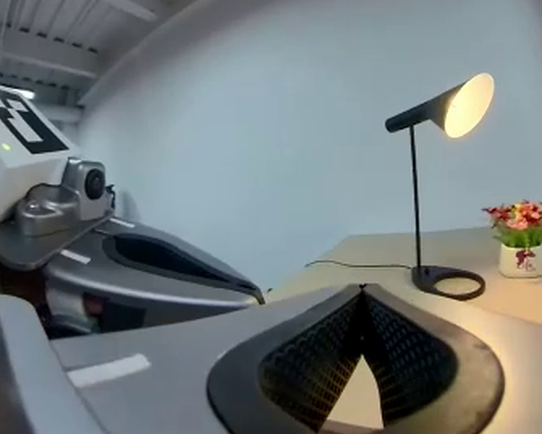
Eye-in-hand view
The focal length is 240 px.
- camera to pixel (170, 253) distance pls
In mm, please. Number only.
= 150
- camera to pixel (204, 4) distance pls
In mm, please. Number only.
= 1710
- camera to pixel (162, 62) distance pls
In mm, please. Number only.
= 2086
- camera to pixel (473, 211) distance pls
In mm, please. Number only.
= 814
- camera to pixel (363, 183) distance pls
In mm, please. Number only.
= 1109
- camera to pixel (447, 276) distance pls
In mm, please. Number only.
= 503
